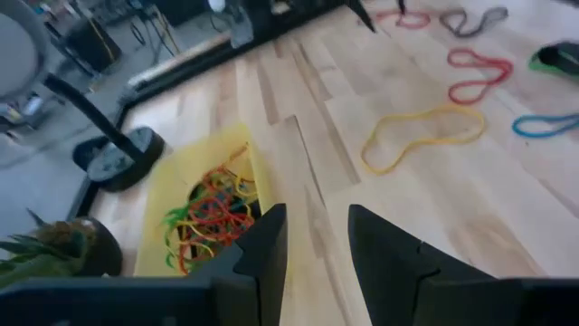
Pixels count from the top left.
As seen from the wrist camera, should the yellow bin at (179,170) be pushed left or right so that it lines up with the gripper?
Answer: Right
Please state how far the small potted plant at (69,248) has to travel left/right, up/down and forward/back, in directions relative to the camera, to get to the yellow bin at (179,170). Report lengths in centimetres.
Answer: Right: 8.1 cm / up: 7.6 cm / forward: 7.8 cm
